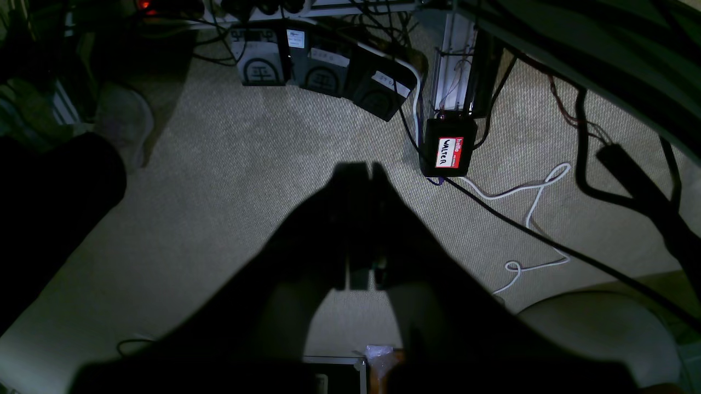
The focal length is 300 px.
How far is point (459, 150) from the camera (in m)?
0.571
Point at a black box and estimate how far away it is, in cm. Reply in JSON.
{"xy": [448, 148], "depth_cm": 57.0}
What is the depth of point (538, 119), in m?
0.653
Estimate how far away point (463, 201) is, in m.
0.787
